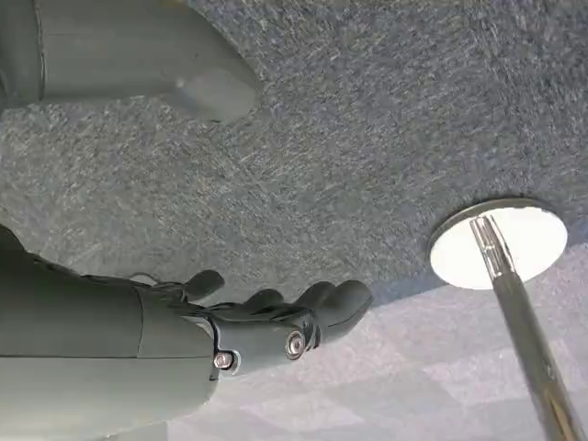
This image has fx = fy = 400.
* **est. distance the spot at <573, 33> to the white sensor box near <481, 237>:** Not in this picture.
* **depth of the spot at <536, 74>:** 764 millimetres.
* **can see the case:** No.
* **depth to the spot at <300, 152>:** 878 millimetres.
